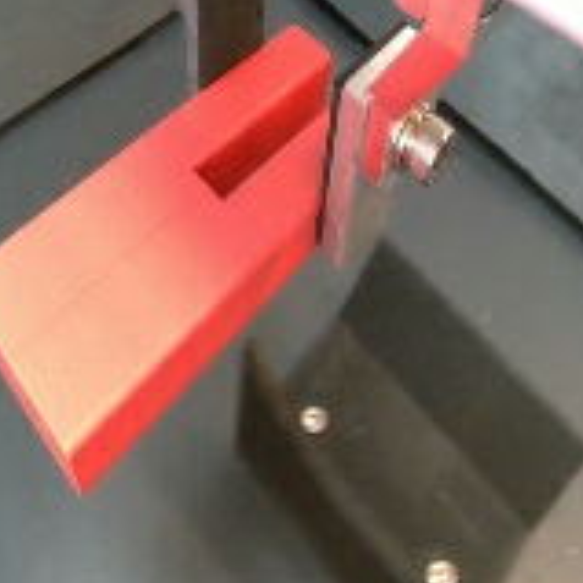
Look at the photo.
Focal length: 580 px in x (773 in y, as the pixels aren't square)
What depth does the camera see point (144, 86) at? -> Estimated at 0.375 m.
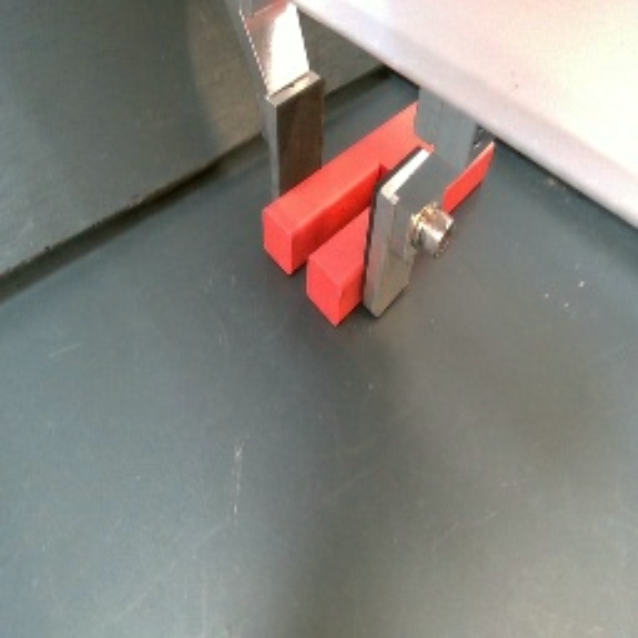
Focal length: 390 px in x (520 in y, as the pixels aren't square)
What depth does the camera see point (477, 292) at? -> Estimated at 0.148 m.
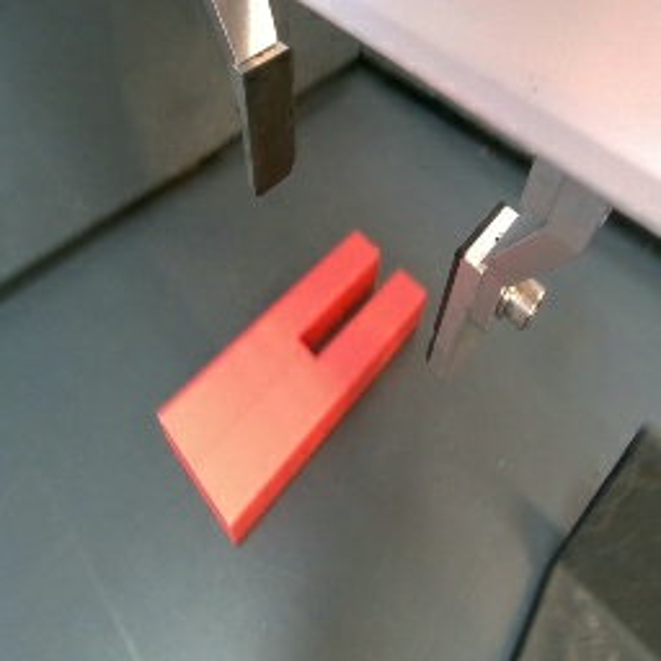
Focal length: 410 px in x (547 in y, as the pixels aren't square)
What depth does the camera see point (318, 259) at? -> Estimated at 0.193 m.
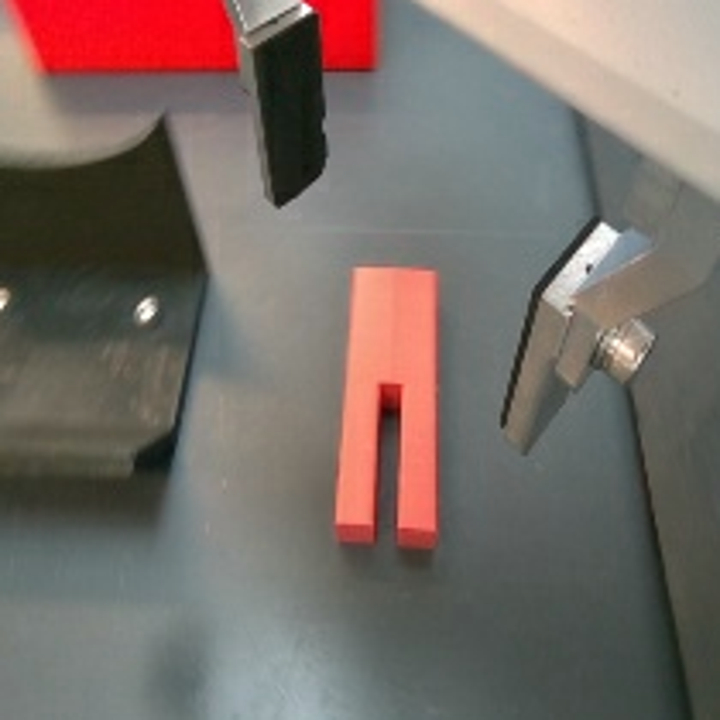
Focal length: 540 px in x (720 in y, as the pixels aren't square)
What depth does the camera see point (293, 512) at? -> Estimated at 0.226 m.
